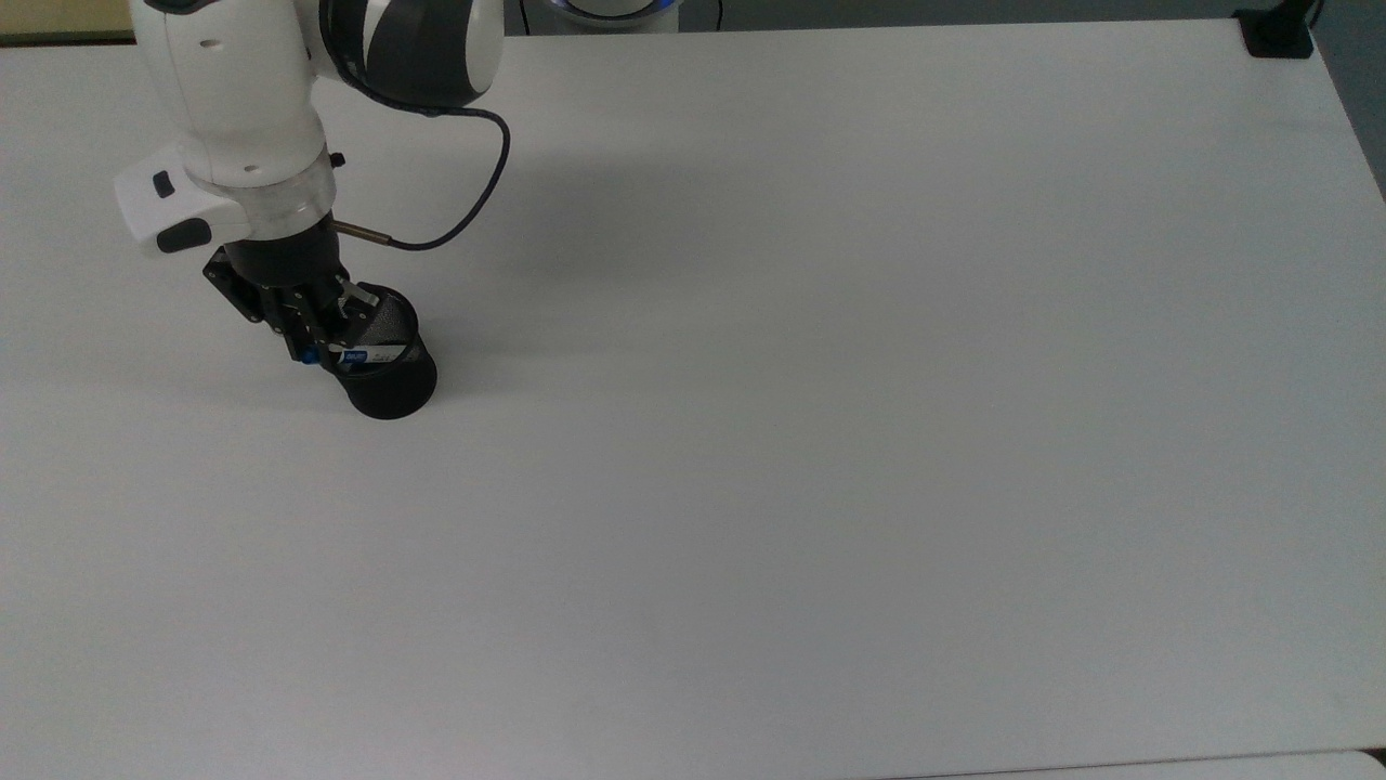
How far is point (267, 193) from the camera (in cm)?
59.5
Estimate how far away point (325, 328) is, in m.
0.748
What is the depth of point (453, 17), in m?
0.573
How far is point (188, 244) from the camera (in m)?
0.608
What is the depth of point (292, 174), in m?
0.600
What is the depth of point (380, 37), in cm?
57.4
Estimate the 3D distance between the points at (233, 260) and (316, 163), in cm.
10.9
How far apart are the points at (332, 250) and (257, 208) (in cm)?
8.6
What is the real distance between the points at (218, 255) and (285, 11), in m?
0.254
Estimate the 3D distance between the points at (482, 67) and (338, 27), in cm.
8.6
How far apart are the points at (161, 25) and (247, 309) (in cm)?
28.6
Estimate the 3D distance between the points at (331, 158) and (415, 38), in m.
0.129
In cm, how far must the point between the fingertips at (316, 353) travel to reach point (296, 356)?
1.6
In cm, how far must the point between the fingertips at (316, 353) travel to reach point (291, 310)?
4.8
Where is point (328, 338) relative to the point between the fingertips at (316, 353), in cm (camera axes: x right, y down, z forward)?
2.6, -1.0, -4.3
